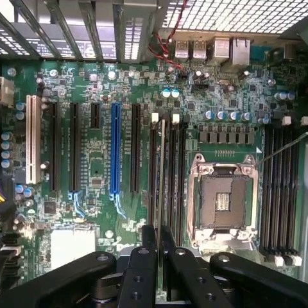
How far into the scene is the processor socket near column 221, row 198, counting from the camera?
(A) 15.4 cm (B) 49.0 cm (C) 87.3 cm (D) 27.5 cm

(D) 27.5 cm

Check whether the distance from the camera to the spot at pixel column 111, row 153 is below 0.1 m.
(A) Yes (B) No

(B) No

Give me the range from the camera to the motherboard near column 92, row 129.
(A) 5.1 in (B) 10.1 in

(B) 10.1 in

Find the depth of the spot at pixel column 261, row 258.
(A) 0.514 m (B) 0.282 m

(B) 0.282 m

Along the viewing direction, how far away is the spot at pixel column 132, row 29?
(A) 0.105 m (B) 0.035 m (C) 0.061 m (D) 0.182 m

(D) 0.182 m

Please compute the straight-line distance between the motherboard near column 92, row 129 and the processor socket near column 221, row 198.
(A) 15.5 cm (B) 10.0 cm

(A) 15.5 cm

